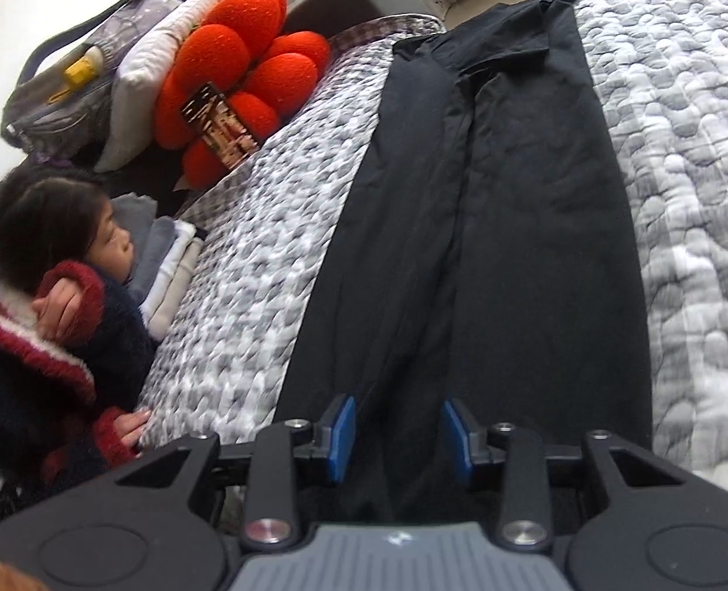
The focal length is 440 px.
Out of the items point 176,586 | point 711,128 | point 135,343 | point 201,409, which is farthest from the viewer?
point 135,343

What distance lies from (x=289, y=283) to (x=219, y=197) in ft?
1.163

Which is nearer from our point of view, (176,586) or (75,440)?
(176,586)

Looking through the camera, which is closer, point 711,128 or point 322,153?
point 711,128

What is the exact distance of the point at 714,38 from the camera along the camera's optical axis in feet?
0.602

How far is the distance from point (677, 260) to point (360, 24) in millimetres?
757

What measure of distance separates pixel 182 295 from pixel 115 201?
0.602ft

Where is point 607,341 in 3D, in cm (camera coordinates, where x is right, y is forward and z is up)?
(9.5, 15.2, -1.8)

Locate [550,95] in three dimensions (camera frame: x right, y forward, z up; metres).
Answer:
(0.120, 0.248, 0.133)

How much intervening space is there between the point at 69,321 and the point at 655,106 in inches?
21.37

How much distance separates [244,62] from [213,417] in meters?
0.589

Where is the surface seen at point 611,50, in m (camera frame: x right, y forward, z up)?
(0.173, 0.239, 0.178)

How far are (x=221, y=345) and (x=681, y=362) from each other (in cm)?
33.0

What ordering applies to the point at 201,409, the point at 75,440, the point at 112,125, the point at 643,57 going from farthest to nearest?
the point at 112,125 → the point at 75,440 → the point at 201,409 → the point at 643,57

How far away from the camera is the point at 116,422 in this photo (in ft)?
1.400

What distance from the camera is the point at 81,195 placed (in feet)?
1.452

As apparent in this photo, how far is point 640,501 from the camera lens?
57 mm

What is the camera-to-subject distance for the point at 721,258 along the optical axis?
0.135 m

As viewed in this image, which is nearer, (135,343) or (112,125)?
(135,343)

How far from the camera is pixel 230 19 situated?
584 millimetres

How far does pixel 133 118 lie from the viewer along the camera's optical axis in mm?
657

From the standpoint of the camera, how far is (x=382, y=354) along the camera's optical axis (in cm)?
22.8

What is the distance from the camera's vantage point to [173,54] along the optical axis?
2.069 feet
